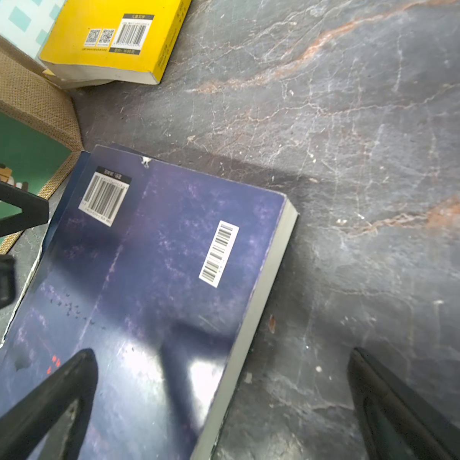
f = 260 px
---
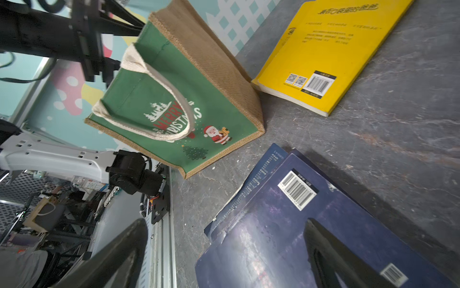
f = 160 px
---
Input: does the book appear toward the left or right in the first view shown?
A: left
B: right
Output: A
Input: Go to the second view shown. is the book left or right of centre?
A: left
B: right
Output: B
